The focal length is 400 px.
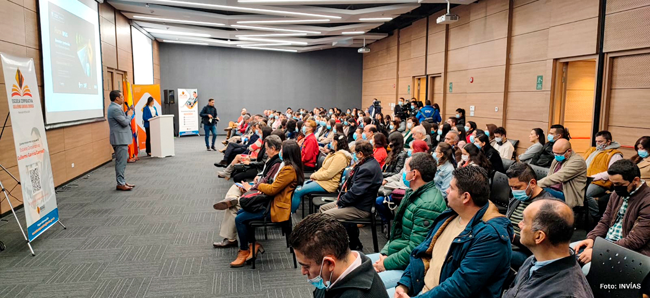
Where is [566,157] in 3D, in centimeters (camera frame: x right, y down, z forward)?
(270, 9, 445)

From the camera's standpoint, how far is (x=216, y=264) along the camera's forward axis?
12.7ft

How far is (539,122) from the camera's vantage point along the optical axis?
751 centimetres

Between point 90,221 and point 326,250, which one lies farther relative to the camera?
point 90,221

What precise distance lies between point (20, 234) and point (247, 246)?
9.12 feet

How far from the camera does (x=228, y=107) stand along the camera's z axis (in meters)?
17.3

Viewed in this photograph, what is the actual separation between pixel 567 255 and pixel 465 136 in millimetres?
5795

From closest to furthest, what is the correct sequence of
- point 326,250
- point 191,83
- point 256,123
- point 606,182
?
point 326,250, point 606,182, point 256,123, point 191,83

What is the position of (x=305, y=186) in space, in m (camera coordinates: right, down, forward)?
(-0.24, 0.46, 4.98)

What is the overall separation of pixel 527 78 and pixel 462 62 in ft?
7.92

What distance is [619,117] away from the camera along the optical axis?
598 centimetres

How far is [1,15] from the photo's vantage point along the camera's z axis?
519 centimetres

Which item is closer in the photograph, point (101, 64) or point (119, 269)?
point (119, 269)

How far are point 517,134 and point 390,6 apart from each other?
4070 millimetres

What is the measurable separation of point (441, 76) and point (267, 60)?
29.7ft

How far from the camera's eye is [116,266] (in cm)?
377

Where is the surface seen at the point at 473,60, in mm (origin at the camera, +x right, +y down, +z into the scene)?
(3547, -2113, 9508)

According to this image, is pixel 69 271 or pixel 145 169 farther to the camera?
pixel 145 169

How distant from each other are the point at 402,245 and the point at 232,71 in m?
15.7

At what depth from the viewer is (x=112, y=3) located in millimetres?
9469

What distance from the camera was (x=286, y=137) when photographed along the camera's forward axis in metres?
8.26

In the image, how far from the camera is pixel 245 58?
1738cm

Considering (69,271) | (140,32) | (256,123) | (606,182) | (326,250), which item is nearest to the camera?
(326,250)
